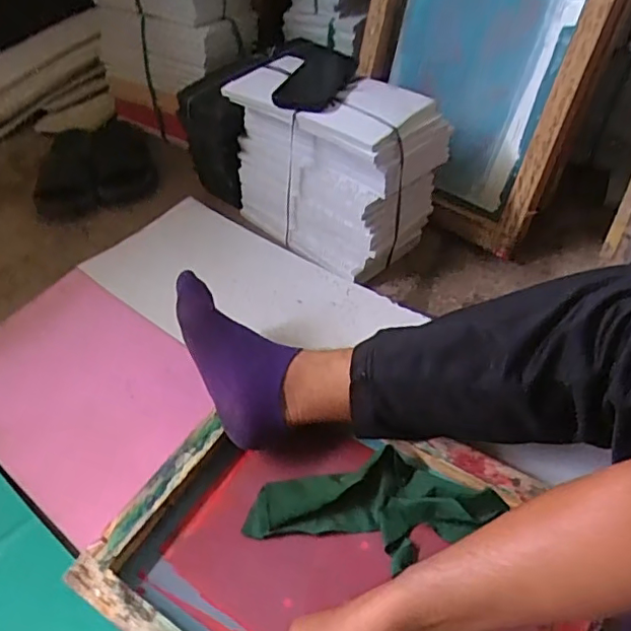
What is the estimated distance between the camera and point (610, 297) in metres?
0.540

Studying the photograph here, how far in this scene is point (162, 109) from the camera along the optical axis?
1.120 meters

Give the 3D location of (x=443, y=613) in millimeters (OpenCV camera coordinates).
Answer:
(96, 223, 429)

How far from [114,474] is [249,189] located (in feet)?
1.655

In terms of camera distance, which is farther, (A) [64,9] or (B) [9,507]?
(A) [64,9]

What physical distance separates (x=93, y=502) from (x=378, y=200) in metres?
0.536

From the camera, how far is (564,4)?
772 millimetres

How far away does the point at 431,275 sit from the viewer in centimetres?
89.8

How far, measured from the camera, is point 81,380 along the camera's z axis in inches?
31.12

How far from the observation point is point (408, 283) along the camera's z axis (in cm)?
89.0

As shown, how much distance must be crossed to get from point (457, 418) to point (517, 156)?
44.9 centimetres

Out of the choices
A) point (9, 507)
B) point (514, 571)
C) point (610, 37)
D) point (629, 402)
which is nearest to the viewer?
point (514, 571)

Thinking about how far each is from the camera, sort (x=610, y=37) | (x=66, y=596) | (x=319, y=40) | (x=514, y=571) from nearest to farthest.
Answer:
(x=514, y=571) → (x=66, y=596) → (x=610, y=37) → (x=319, y=40)

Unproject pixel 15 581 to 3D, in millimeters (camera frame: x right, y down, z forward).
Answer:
(-326, 289, 612)

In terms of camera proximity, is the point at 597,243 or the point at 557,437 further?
the point at 597,243

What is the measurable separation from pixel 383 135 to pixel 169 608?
60.0 cm

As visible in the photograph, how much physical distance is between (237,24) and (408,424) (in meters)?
0.739

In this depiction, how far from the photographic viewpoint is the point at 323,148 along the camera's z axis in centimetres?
79.1

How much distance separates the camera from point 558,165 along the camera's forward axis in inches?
34.13

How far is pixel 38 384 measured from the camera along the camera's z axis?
785 mm

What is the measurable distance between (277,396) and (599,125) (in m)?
0.679

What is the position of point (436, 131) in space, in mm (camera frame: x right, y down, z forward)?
(167, -254, 809)

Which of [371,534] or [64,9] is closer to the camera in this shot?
[371,534]
